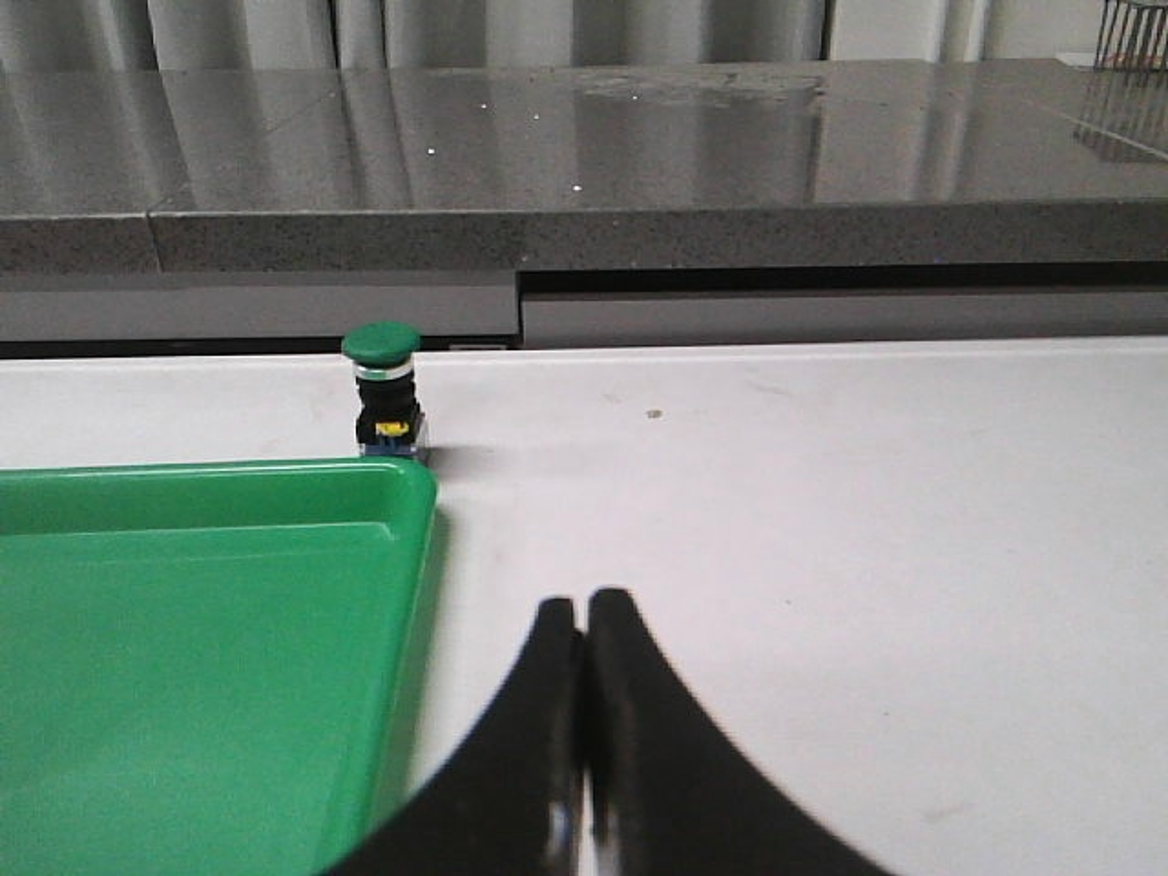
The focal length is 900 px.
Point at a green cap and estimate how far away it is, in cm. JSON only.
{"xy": [378, 345], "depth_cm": 43.0}
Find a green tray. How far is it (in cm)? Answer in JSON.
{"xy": [208, 619], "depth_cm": 37.2}
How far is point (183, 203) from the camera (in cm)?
56.7
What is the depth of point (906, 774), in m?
0.30
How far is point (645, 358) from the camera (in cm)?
58.7
